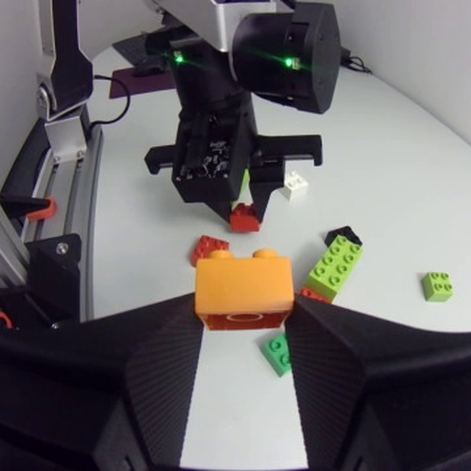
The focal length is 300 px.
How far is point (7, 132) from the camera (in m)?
1.46
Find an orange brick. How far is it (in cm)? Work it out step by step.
Pixel: (244, 287)
Edge pixels: (195, 289), (293, 289)
Size in pixels = 293 - 195 = 98 px
Real size ~ 3.3 cm
Distance from the camera = focal length * real size / size in pixels = 300 * 3.3 / 98 = 10.1 cm
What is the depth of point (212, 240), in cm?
31.7
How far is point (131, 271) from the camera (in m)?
0.30
